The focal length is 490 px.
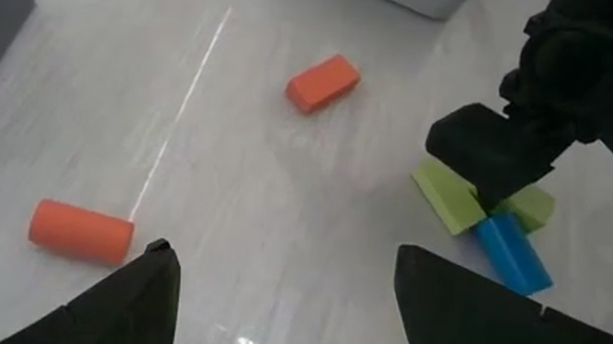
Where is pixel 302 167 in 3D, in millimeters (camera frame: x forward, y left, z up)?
(392, 4, 3)

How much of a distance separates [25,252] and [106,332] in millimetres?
287

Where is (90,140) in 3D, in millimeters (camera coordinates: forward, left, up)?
(348, 160, 24)

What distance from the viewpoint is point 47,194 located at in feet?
1.053

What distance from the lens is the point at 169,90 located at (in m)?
0.387

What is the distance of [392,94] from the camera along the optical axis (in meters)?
0.451

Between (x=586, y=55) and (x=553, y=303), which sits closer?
(x=586, y=55)

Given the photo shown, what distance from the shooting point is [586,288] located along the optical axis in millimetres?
420

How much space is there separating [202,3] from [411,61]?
0.659 ft

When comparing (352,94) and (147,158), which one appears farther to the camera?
(352,94)

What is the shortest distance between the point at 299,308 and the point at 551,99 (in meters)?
0.206

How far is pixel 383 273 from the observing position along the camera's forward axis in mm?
373

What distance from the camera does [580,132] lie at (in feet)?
1.039

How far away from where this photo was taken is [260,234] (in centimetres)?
35.7

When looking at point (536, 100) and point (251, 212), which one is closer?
point (536, 100)

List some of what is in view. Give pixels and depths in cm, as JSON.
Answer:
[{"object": "orange cylinder", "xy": [78, 231], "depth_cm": 29.0}, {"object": "orange block", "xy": [320, 82], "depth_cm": 41.4}]

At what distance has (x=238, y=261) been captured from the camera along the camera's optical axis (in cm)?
34.3

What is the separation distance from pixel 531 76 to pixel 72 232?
299mm
